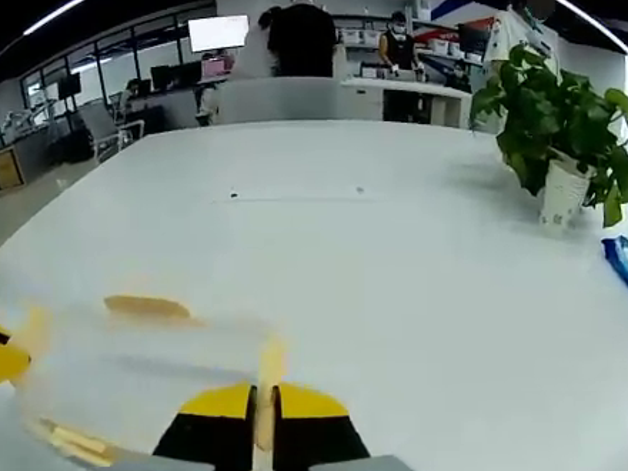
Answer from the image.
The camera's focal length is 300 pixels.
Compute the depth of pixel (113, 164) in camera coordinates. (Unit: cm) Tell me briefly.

The depth of pixel (113, 164) is 70.7 centimeters.

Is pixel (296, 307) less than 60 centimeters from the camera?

Yes.

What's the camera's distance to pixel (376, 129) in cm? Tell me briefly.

The depth of pixel (376, 129) is 91.1 centimeters.

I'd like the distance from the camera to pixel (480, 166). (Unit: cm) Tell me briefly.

Pixel (480, 166) lies at roughly 65.4 centimeters from the camera.

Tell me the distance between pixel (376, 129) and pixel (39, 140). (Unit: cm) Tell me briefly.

The actual distance between pixel (376, 129) and pixel (39, 140) is close to 469.3 centimeters.

